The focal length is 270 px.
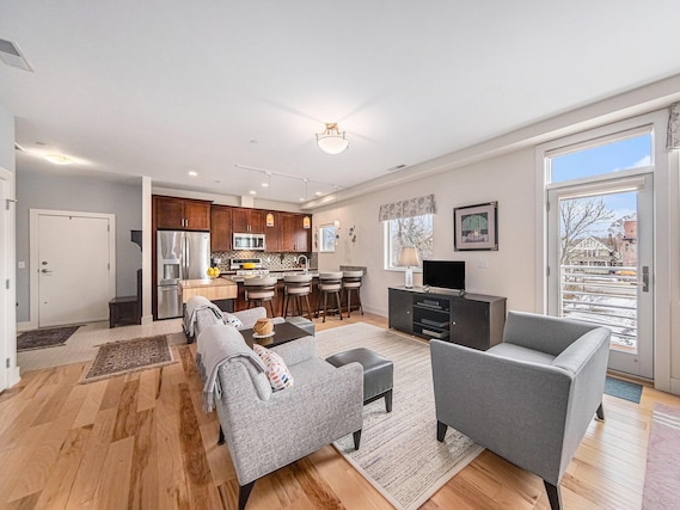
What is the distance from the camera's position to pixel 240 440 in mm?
1379

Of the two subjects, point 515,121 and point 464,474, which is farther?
point 515,121

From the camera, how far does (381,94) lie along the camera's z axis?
2471mm

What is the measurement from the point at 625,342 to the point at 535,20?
3.13 metres

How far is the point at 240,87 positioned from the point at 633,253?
13.6ft

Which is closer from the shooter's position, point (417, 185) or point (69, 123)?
point (69, 123)

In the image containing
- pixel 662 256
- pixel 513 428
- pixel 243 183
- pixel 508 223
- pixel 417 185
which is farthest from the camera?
pixel 243 183

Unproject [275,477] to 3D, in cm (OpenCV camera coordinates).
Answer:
(-38, 133, 164)

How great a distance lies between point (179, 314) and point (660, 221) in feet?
23.9

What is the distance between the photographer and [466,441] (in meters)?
1.84

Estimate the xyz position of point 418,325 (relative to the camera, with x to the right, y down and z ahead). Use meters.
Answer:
(1.25, 1.10, 4.11)

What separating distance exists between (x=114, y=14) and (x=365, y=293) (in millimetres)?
5289

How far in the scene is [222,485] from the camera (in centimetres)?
160

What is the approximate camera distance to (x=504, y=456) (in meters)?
1.47

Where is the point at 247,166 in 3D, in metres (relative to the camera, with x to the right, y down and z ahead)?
(-1.53, -1.50, 4.66)

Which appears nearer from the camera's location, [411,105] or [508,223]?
[411,105]

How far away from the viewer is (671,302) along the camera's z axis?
229 cm

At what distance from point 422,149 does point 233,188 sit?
4282mm

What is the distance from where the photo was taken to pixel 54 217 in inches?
209

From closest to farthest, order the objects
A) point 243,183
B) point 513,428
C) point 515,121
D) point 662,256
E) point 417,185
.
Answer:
point 513,428 → point 662,256 → point 515,121 → point 417,185 → point 243,183

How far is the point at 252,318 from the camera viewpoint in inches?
133

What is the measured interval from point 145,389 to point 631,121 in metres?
5.53

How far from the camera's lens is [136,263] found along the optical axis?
6015 millimetres
